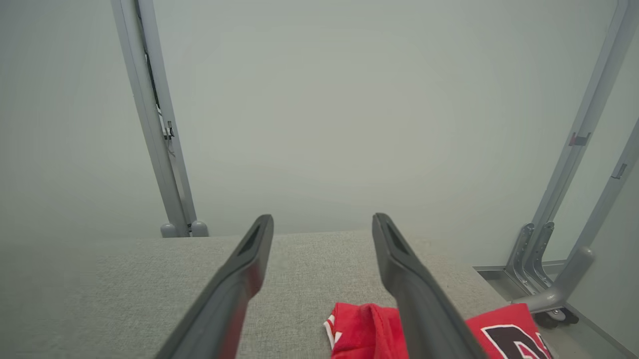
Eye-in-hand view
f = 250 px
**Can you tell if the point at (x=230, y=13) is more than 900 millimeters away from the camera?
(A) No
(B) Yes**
(A) No

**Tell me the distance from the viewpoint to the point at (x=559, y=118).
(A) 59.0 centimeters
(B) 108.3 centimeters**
(A) 59.0 centimeters

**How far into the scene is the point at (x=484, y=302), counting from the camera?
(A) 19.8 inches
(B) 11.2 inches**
(B) 11.2 inches

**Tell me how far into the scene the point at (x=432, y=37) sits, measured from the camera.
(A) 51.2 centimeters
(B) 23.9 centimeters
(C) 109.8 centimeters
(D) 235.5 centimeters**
(A) 51.2 centimeters

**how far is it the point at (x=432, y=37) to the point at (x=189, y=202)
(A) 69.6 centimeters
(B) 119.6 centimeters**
(A) 69.6 centimeters

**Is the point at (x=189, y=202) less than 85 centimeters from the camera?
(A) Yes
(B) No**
(A) Yes

